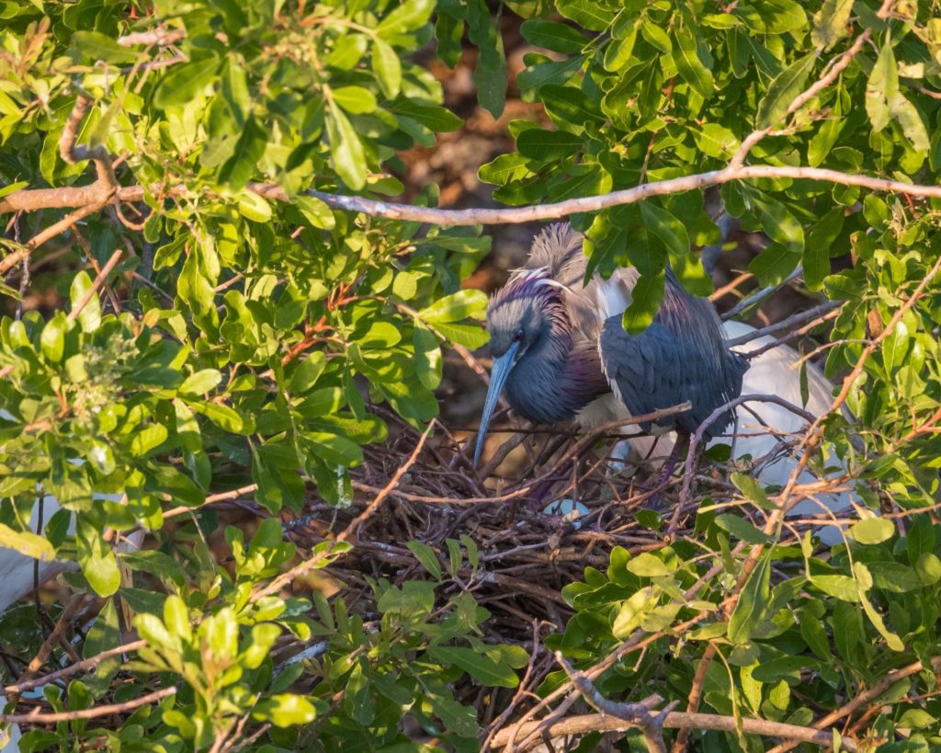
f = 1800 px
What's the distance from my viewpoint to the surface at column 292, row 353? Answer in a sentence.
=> The estimated depth of the surface at column 292, row 353 from the camera is 1.36 m.
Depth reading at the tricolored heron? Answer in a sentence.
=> The picture puts the tricolored heron at a depth of 2.00 m.
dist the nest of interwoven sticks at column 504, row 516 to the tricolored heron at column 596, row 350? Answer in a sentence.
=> Going straight from the nest of interwoven sticks at column 504, row 516 to the tricolored heron at column 596, row 350 covers 0.34 m.
